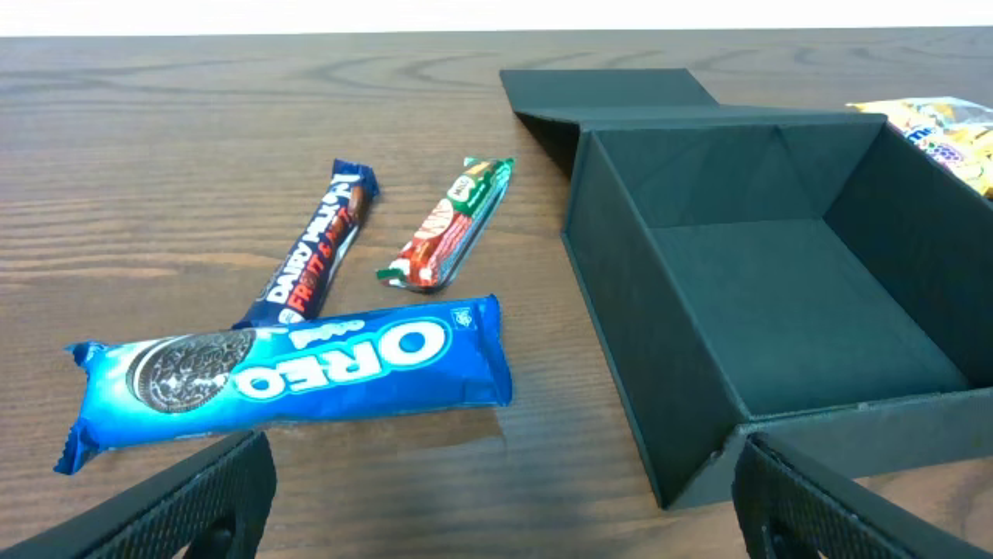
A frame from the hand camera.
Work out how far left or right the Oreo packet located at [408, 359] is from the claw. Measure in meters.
0.040 m to the left
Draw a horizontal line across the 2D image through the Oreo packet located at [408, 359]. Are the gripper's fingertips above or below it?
Below
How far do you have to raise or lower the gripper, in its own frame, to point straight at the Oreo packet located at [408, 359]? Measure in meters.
0.056 m down
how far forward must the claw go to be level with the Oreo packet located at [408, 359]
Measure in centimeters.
Around 11.2 cm
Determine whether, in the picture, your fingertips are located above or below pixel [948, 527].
Above
